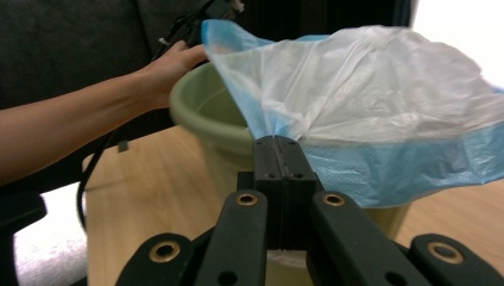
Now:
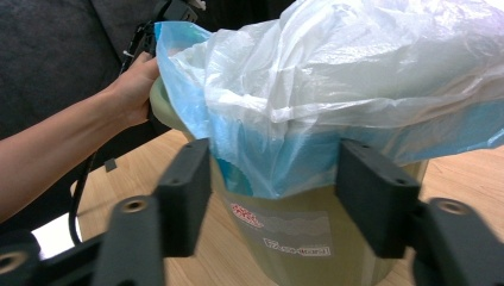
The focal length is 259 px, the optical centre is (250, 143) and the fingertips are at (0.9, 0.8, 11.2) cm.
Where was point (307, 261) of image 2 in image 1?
[286, 269]
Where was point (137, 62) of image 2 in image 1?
[172, 50]
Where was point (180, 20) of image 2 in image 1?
[222, 19]
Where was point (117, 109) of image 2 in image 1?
[149, 89]
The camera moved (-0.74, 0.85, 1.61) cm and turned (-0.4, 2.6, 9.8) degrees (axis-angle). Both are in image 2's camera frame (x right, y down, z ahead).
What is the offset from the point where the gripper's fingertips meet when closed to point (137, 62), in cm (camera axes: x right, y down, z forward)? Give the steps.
In image 1: (172, 50)
Lens distortion: small
Corrected for the turn = (172, 50) rotated by (0.4, -2.6, -9.8) degrees = (144, 62)
Parallax in x = 144 - 137 = 7 px, too small to triangulate
Estimated depth ≈ 31.2 cm
Right of the camera ≈ -13.8 cm
Down from the camera ≈ -9.8 cm
From the fingertips = (right, down, depth) - fingertips = (-13.8, -9.8, 31.2) - (0.9, 0.8, 11.2) = (-14.7, -10.6, 20.0) cm
Between the fingers? no
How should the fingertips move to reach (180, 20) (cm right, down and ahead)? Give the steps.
In image 1: (222, 19)
Lens distortion: small
Corrected for the turn = (222, 19) rotated by (0.4, -2.6, -9.8) degrees = (189, 23)
Parallax in x = 189 - 180 = 9 px, too small to triangulate
Estimated depth ≈ 29.9 cm
Right of the camera ≈ -8.2 cm
Down from the camera ≈ -14.3 cm
From the fingertips = (right, down, depth) - fingertips = (-8.2, -14.3, 29.9) - (0.9, 0.8, 11.2) = (-9.1, -15.1, 18.7) cm
Between the fingers? no
